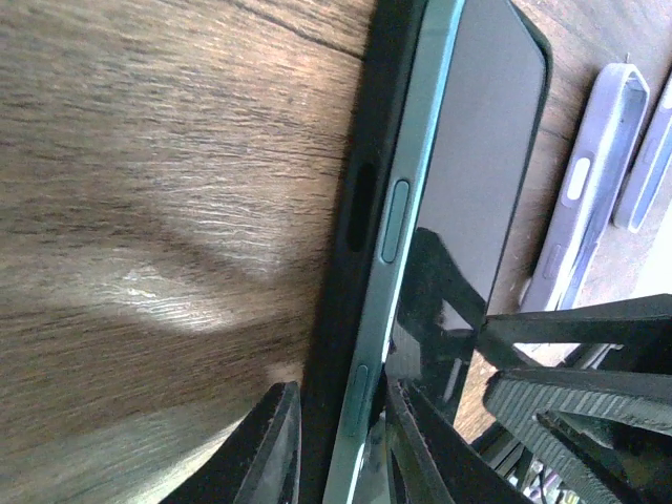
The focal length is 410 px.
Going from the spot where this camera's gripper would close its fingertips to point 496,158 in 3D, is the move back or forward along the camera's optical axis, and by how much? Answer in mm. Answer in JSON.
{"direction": "forward", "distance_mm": 18}

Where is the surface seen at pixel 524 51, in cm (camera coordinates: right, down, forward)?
(4.8, -5.3, 10.6)

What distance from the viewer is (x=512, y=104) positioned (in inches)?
4.35

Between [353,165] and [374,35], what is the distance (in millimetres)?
27

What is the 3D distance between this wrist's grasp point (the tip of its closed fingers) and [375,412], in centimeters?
0.8

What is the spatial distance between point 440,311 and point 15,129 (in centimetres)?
9.9

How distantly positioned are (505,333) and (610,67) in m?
0.130

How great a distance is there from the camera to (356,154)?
9.0cm

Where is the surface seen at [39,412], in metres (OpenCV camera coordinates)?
(-0.047, 0.024, 0.063)

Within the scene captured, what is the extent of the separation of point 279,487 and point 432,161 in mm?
69

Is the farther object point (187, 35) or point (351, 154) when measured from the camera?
point (351, 154)

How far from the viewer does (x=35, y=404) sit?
63 mm

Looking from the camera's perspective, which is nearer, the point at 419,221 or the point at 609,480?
the point at 419,221

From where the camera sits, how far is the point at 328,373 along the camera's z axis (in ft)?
0.323

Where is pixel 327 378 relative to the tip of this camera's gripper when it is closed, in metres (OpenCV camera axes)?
(-0.004, -0.005, 0.004)

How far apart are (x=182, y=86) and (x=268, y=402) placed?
0.190ft

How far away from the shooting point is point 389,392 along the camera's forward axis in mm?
87

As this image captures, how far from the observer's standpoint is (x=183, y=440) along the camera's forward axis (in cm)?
8.6

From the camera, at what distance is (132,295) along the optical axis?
6.8 centimetres

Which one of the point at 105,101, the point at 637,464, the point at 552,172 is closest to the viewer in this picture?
the point at 105,101

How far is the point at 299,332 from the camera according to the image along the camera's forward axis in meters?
0.101

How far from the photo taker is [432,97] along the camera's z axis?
0.078 meters

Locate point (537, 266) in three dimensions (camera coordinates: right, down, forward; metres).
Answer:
(0.105, 0.006, 0.219)

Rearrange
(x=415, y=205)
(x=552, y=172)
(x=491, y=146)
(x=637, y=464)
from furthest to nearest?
(x=552, y=172) > (x=637, y=464) > (x=491, y=146) > (x=415, y=205)

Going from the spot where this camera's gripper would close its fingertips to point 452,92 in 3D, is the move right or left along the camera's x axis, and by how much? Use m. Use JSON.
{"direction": "right", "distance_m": 0.022}

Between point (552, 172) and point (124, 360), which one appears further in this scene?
point (552, 172)

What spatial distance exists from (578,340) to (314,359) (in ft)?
0.360
